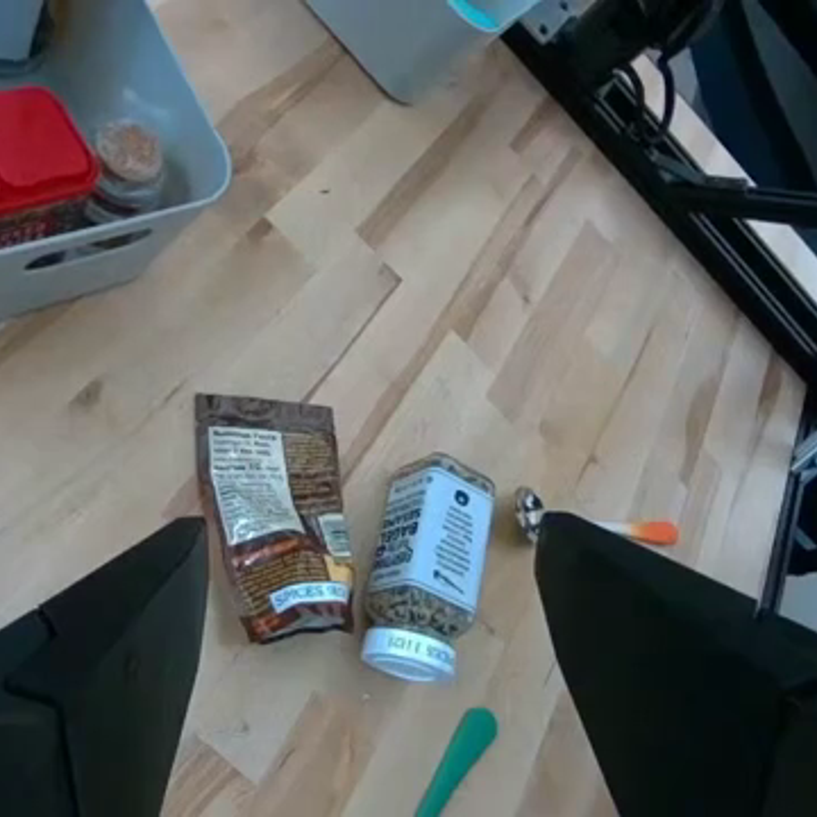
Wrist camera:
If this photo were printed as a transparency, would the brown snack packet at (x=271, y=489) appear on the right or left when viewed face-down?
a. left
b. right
b.

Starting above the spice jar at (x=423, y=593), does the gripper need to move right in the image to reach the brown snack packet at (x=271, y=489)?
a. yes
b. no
b.

